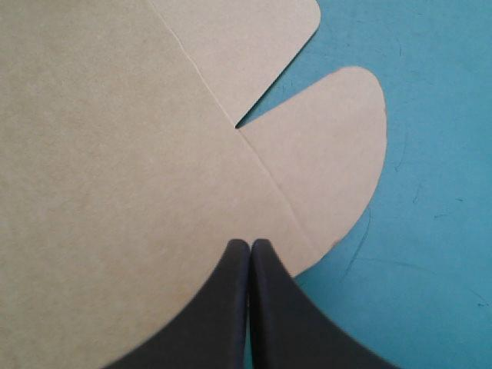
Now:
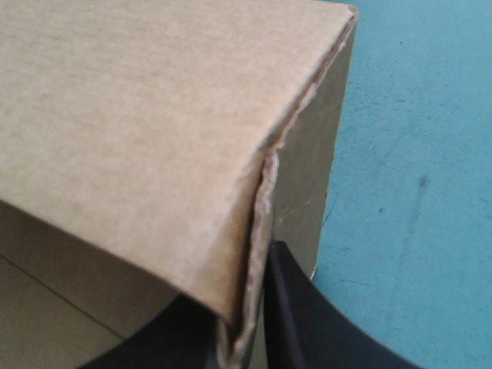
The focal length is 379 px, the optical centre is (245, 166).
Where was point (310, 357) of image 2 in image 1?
on the gripper
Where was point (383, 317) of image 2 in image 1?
[347, 14]
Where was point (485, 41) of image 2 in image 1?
out of view
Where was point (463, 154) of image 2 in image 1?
out of view
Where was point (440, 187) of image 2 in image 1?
out of view
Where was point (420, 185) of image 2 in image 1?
out of view
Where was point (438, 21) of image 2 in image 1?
out of view
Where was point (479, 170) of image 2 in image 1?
out of view
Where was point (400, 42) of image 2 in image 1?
out of view
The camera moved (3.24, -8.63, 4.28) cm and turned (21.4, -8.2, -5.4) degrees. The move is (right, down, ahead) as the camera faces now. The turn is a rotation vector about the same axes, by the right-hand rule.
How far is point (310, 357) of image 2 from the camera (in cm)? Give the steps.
In image 1: it moves with the camera, so can't triangulate
Depth by eye ≈ 6.2 cm
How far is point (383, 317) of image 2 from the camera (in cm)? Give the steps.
In image 1: (347, 14)
Lens distortion: small
Corrected for the turn = (347, 14) rotated by (-21.4, 8.2, 5.4) degrees = (406, 172)
Disparity in y = 172 − 317 = -145 px
Pixels from centre = 172 − 166 = 6 px
Depth = (focal length × move down − pixels from centre × move ahead) / disparity = (379 × (-8.63) − 6 × 4.28) / (-145) = (-3270.77 − 25.68) / (-145) = -3296.45 / (-145) = 22.7 cm
